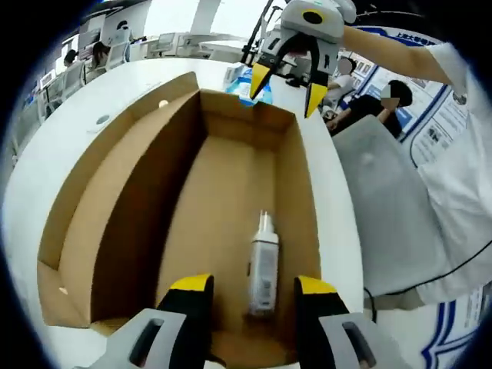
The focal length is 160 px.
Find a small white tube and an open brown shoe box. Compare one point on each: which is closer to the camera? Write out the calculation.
Small white tube: at (264, 264), depth: about 15.4 cm
Open brown shoe box: at (138, 200), depth: about 11.5 cm
Comparison: 11.5 < 15.4
Closer: open brown shoe box
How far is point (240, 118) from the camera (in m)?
0.234
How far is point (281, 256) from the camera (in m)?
0.170
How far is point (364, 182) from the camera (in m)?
0.306
